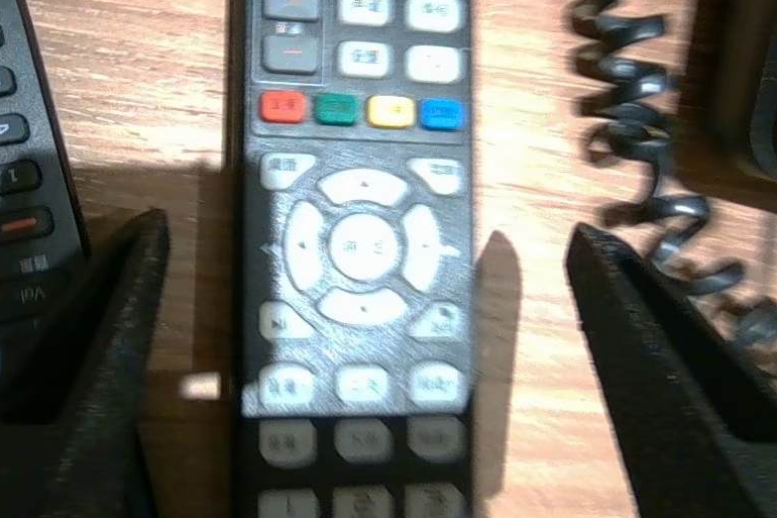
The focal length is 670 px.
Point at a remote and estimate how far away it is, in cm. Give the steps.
Location: (356, 308)
Endpoints: (239, 247), (471, 246)
Apparent size = √((471 - 239)² + (247 - 246)²) = 232 px
Real size ≈ 4.3 cm
Depth = focal length · real size / apparent size = 670 · 4.3 / 232 = 12.4 cm
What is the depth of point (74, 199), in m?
0.123
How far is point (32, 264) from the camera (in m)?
0.116
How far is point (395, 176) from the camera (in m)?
0.121
